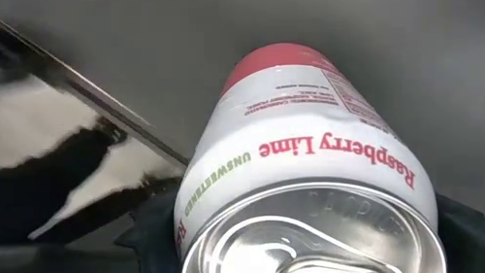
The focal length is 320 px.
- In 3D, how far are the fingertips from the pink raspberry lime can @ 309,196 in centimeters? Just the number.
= 4.7
